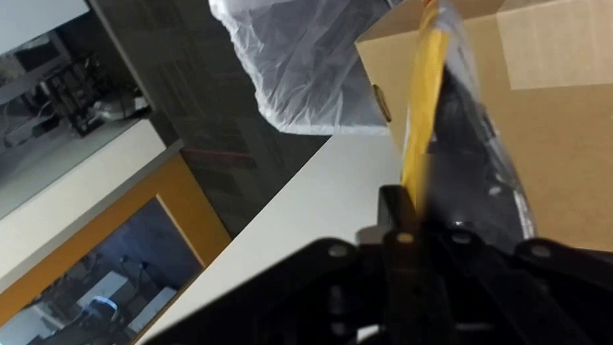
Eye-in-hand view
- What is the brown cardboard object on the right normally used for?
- It is normally used for packing, storing or carrying things.
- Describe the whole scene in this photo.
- A tilted view shows a black gripper holding something with a yellow strip and dark, shiny material above a white surface. A brown cardboard box is on the right, and a container lined with translucent plastic is at the top. On the left, there are shelves or cabinets with equipment and an orange-brown frame.
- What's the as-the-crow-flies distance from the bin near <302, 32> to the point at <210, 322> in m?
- 0.89 meters.
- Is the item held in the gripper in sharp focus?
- No, the held item looks blurry.
